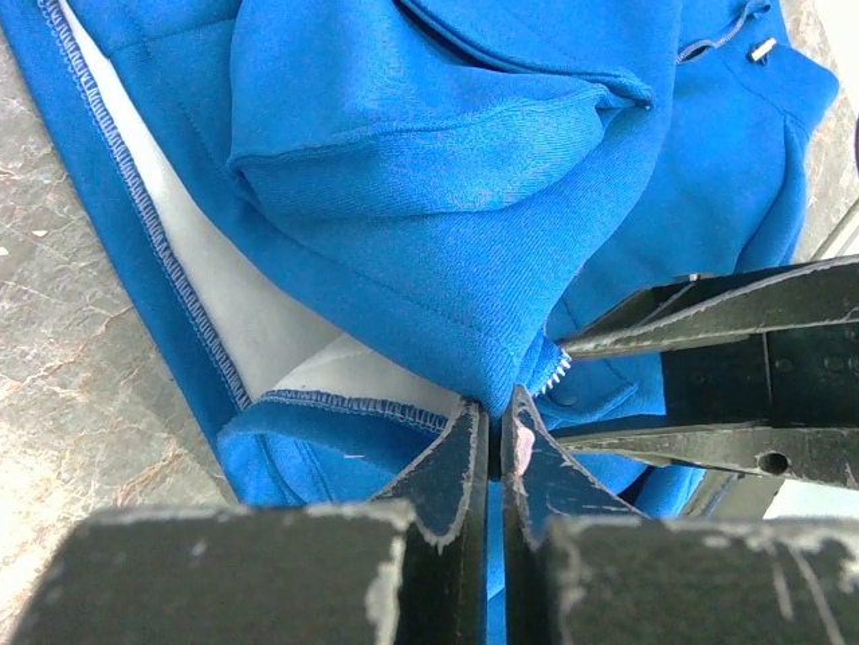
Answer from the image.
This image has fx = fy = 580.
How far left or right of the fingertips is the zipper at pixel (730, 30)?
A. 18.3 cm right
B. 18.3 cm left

A

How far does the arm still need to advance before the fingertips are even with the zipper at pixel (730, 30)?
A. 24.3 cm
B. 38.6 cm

B

